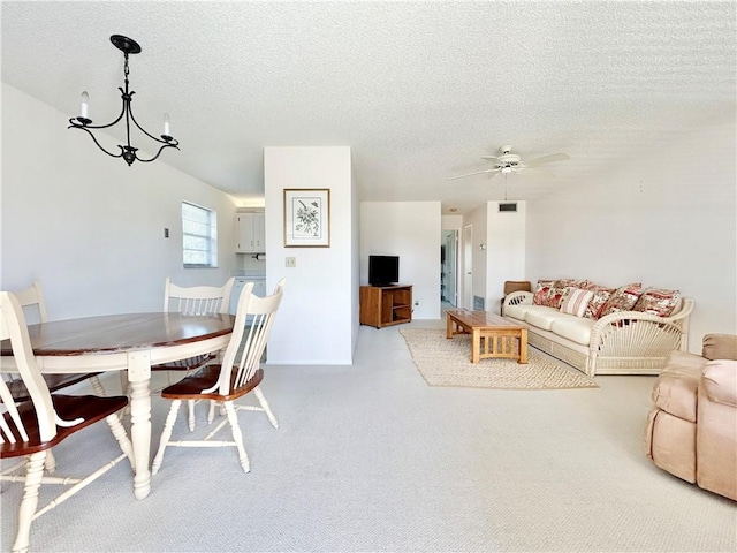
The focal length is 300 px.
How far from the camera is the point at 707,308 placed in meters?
2.69

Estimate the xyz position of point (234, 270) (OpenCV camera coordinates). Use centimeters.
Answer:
(-254, -12, 560)

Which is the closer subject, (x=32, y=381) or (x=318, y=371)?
(x=32, y=381)

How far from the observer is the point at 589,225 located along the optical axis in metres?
4.19

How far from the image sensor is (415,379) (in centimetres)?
273

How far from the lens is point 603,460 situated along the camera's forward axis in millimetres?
1584

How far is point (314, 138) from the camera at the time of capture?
2877 millimetres

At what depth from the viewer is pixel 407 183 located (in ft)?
14.9

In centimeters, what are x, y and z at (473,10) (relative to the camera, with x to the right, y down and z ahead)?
(51, -129, 144)

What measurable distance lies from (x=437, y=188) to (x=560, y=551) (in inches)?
178

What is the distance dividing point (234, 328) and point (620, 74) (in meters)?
2.78

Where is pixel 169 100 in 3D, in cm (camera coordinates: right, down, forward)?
(-147, -130, 219)

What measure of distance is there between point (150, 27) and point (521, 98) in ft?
7.69

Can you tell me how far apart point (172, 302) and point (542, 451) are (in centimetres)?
415

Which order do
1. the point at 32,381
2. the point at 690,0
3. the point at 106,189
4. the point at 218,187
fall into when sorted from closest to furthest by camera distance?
1. the point at 32,381
2. the point at 690,0
3. the point at 106,189
4. the point at 218,187

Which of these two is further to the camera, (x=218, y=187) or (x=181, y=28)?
(x=218, y=187)

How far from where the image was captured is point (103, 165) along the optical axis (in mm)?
2805

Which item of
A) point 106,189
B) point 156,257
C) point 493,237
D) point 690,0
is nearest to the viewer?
point 690,0

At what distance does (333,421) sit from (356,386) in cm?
61

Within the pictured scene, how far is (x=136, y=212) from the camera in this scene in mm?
3246

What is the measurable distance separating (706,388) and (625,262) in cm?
293

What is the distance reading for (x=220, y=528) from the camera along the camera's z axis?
1.17 meters

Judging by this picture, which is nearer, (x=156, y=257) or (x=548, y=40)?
(x=548, y=40)
